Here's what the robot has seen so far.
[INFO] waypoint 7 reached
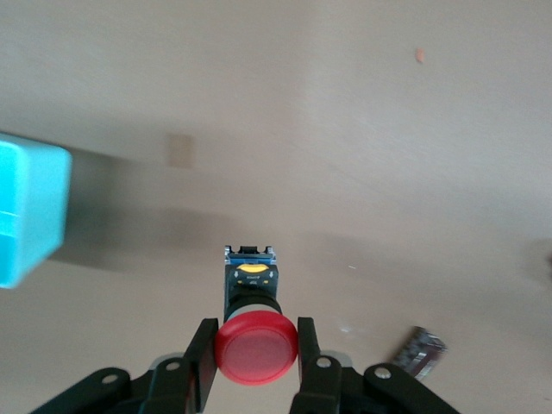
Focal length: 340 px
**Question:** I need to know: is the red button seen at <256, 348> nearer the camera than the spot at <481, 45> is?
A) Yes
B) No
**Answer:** A

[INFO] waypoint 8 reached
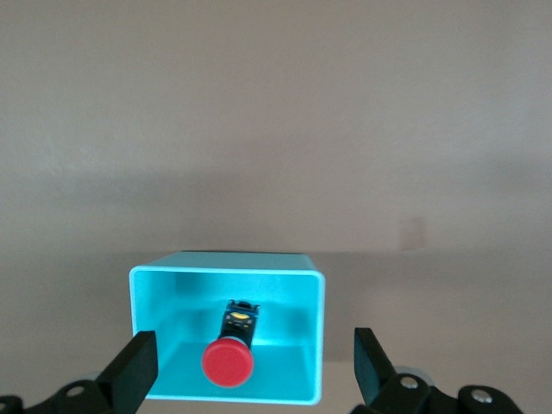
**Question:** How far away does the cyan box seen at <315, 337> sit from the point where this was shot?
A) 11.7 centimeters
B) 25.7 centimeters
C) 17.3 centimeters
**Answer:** B

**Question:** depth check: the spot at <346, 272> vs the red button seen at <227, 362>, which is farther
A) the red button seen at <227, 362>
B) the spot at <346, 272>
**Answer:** B

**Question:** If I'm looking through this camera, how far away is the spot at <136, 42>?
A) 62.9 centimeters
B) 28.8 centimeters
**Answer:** B

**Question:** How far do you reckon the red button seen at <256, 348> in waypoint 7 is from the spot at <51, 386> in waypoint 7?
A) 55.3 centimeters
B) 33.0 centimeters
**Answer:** B

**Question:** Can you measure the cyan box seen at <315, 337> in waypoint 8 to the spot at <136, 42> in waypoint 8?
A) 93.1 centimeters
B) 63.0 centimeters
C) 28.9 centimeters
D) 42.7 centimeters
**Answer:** C

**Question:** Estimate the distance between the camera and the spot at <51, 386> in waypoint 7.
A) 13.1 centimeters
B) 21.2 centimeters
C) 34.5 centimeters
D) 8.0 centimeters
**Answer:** C

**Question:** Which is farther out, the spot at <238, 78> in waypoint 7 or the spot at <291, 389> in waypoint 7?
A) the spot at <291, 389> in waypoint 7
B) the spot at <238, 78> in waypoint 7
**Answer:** A

